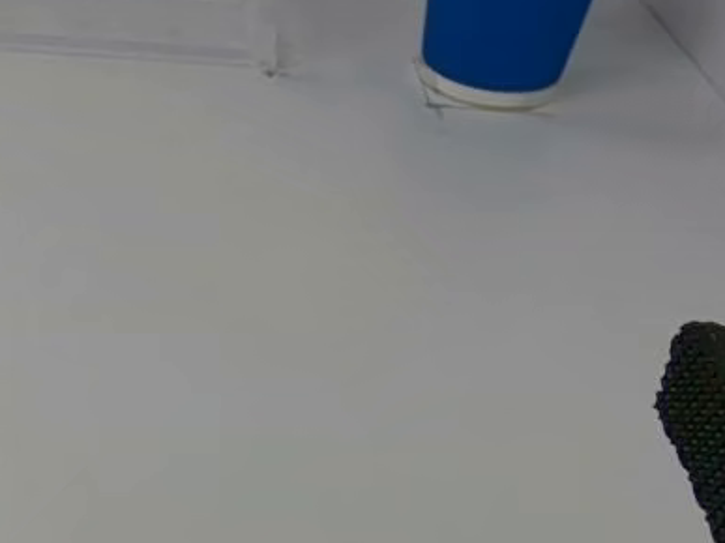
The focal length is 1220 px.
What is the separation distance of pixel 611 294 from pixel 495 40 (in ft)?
0.453

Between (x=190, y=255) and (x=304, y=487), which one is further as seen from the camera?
(x=190, y=255)

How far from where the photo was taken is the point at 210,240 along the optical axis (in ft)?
1.352

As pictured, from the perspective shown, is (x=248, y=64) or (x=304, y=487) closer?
(x=304, y=487)

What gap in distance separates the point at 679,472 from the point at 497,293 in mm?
91

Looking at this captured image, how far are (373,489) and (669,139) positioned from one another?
26.7 cm

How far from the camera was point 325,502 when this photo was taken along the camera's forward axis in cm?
31.2

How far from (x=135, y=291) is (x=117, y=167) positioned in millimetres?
82

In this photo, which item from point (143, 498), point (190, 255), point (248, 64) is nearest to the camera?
point (143, 498)

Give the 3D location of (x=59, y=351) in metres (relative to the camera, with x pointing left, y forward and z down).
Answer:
(0.088, 0.345, 0.022)

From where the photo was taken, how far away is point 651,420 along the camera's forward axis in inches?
14.47

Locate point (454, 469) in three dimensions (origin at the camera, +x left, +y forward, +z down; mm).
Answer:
(-23, 333, 53)

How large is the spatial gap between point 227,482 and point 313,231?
0.135 m

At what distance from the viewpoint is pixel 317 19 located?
23.43 inches

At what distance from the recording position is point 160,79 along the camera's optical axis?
1.683 ft

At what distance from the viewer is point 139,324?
363 millimetres

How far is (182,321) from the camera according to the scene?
0.369m

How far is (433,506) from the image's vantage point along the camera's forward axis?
32.0cm

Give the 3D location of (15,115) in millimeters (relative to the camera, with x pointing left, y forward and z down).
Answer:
(134, 468, -61)

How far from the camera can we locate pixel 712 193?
0.500m

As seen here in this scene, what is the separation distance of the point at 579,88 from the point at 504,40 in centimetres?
6.5

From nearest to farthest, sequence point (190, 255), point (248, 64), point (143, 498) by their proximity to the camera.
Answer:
1. point (143, 498)
2. point (190, 255)
3. point (248, 64)
